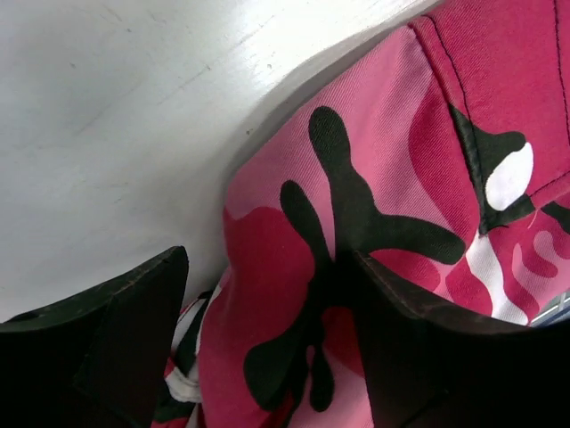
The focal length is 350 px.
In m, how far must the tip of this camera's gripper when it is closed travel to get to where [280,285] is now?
0.025

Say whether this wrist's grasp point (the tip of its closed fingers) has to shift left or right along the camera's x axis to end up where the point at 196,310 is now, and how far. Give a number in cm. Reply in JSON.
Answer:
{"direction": "left", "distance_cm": 3.2}

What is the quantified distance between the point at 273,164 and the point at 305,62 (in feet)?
0.135

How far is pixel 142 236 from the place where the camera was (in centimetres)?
15.0

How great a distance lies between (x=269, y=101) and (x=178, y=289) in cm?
8.3

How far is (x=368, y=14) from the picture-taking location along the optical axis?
4.97 inches

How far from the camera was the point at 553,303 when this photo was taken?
355 mm

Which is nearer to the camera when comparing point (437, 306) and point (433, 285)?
point (437, 306)

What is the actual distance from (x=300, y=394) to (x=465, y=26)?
0.153 metres

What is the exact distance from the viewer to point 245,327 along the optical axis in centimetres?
13.0

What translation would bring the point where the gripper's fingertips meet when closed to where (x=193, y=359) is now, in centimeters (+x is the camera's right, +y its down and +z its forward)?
(-3.3, 4.7, 0.6)

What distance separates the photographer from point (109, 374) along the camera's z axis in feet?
0.281

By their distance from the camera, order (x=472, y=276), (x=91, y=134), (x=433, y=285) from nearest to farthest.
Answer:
(x=91, y=134) < (x=433, y=285) < (x=472, y=276)

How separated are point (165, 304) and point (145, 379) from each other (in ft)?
0.085

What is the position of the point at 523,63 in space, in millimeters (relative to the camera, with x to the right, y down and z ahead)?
(98, -61, 138)

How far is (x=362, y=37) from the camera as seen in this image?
0.131m

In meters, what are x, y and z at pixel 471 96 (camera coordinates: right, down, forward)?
(0.076, -0.047, 0.135)

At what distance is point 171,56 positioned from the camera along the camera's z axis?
0.374 ft

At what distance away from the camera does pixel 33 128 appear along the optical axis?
0.113m

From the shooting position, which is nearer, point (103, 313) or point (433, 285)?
point (103, 313)

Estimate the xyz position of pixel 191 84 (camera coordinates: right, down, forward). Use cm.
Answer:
(-3.0, -4.6, 12.1)

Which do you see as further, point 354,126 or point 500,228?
point 500,228

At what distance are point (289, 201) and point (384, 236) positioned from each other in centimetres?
4.6

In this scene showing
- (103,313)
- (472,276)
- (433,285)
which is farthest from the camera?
(472,276)

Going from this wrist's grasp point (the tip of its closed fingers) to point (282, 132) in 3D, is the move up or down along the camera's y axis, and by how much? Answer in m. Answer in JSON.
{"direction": "up", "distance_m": 0.047}

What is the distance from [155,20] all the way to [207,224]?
0.269 feet

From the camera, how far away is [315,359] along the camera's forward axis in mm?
136
